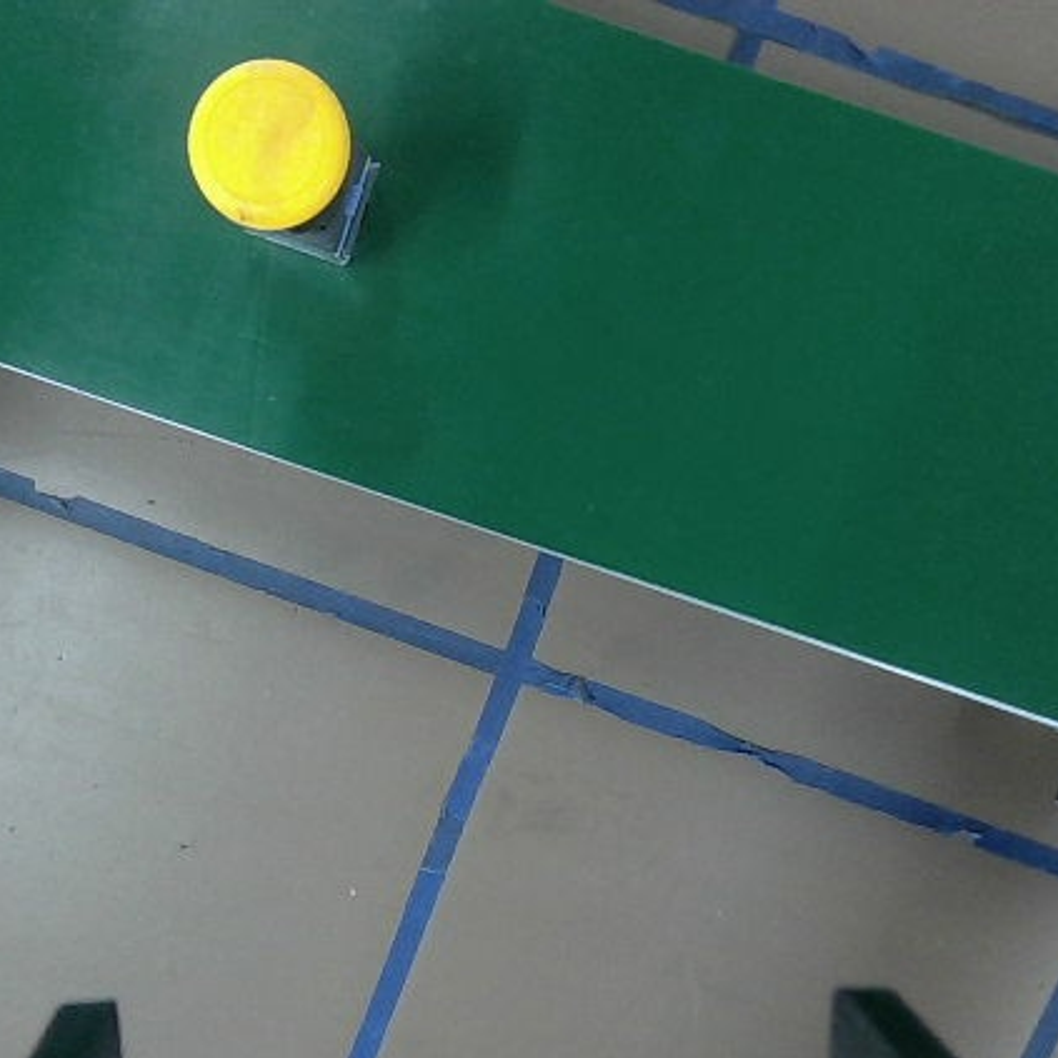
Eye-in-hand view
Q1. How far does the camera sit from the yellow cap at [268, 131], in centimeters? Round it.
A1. About 29 cm from the camera.

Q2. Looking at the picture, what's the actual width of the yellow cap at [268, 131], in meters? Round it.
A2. It measures about 0.04 m.

